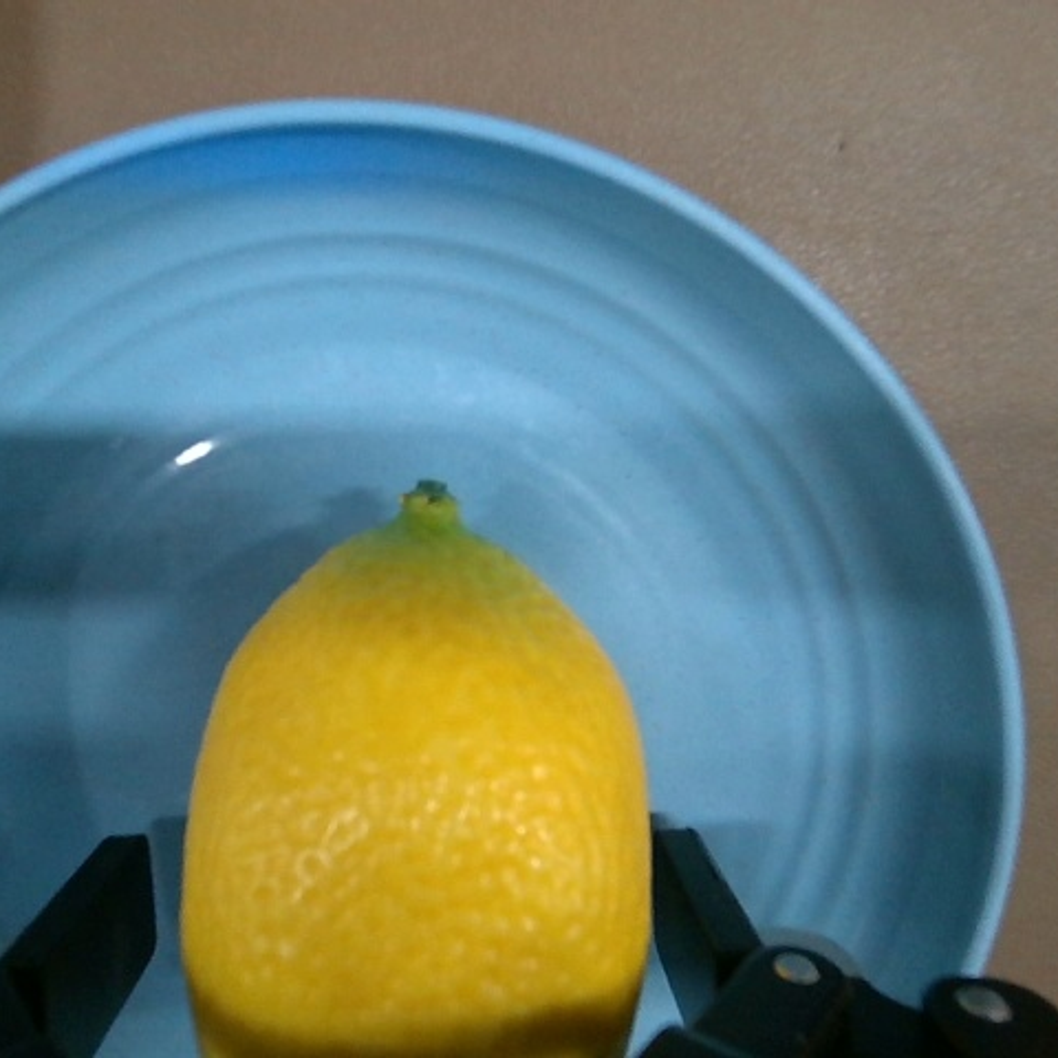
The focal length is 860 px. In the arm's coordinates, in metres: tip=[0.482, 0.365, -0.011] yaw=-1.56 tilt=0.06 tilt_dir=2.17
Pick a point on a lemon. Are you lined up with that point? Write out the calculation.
Lemon: at (415, 871)
Where the gripper would land: (405, 843)
Error right in the picture ≈ 0.009 m
Error up in the picture ≈ 0.036 m (measured in the arm's xy plane; from this camera angle, the point appears below the landing spot)
Picture right, in the arm's axes = (cos(yaw), sin(yaw)) = (cos(-1.56), sin(-1.56)) = (0.011, -1.000)
Picture up, in the arm's axes = (-sin(yaw), cos(yaw)) = (1.000, 0.011)
Move = error right * picture right + error up * picture up = 0.009 * (0.011, -1.000) + 0.036 * (1.000, 0.011) = (0.036, -0.009) m
New position = tip + move = (0.482, 0.365) + (0.036, -0.009) = (0.518, 0.356) m
Length of the move = sqrt(0.036^2 + (-0.009)^2) = 0.037 m
Lined up (within 0.02 m)? 0.037 >= 0.02, so no
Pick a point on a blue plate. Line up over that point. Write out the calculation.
Blue plate: at (164, 369)
Where the gripper would land: (405, 843)
Error right in the picture ≈ -0.033 m
Error up in the picture ≈ 0.089 m
Picture right, in the arm's axes = (cos(yaw), sin(yaw)) = (cos(-1.56), sin(-1.56)) = (0.011, -1.000)
Picture up, in the arm's axes = (-sin(yaw), cos(yaw)) = (1.000, 0.011)
Move = error right * picture right + error up * picture up = -0.033 * (0.011, -1.000) + 0.089 * (1.000, 0.011) = (0.089, 0.034) m
New position = tip + move = (0.482, 0.365) + (0.089, 0.034) = (0.571, 0.399) m
Length of the move = sqrt(0.089^2 + 0.034^2) = 0.095 m
Lined up to begin with (within 0.02 m)? 0.095 >= 0.02, so no
